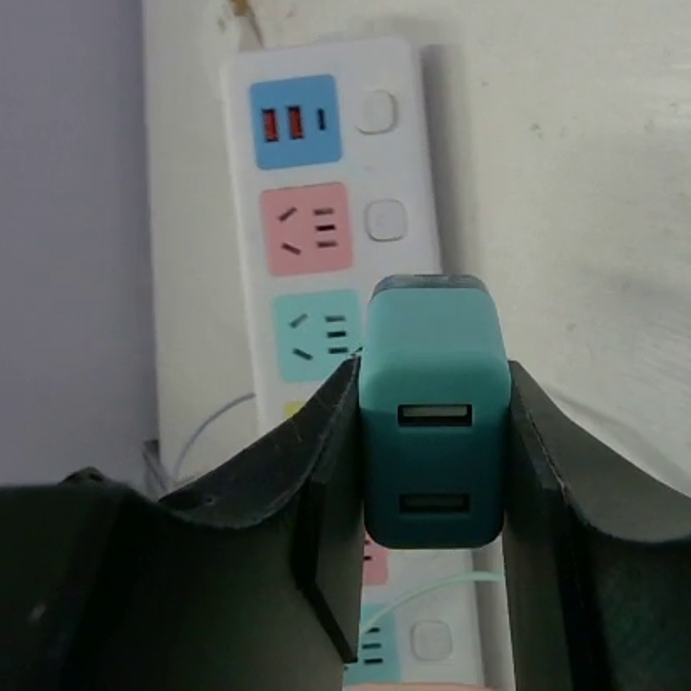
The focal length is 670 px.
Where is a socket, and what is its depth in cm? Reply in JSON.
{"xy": [305, 219], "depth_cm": 26.1}
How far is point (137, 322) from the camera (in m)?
0.698
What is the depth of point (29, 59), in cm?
59.0
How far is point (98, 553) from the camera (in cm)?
3.3
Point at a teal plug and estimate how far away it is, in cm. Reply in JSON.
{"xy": [433, 386], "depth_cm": 11.3}
